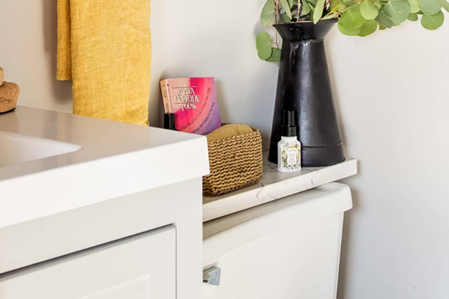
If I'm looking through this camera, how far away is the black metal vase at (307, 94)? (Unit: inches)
about 102.0 in
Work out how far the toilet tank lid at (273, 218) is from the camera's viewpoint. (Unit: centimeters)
about 239.5 cm
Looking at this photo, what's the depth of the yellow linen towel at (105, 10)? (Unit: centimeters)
about 230.5 cm
